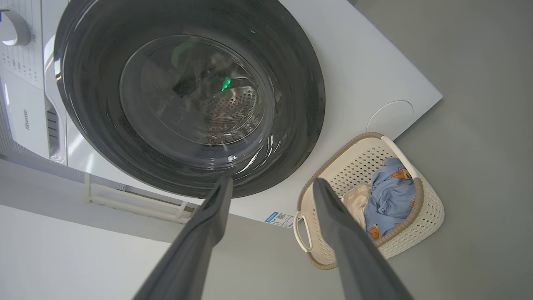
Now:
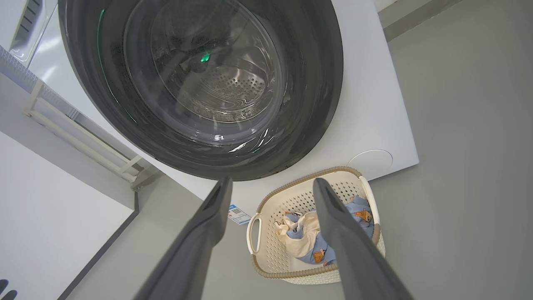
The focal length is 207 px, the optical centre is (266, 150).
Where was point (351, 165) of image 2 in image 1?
[369, 129]
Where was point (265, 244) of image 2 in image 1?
[317, 238]
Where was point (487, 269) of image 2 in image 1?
out of view
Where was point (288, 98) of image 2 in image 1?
[280, 95]
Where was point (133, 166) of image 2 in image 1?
[185, 210]
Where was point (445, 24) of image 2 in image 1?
out of view
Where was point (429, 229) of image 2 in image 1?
[479, 161]
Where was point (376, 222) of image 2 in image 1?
[415, 177]
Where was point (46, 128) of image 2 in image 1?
[107, 206]
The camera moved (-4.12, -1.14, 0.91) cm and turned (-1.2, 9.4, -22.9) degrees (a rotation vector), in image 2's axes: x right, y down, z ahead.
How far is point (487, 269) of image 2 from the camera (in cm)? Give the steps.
Match in image 1: out of view, so can't triangulate
Depth by eye ≈ 32.1 cm
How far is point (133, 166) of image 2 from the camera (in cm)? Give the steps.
Match in image 1: (185, 210)
Lens distortion: small
With the camera's turn undone = (185, 210) rotated by (1.2, -9.4, 22.9) degrees = (126, 164)
Disparity in x = 126 − 133 = -7 px, too small to triangulate
Depth by eye ≈ 167.6 cm
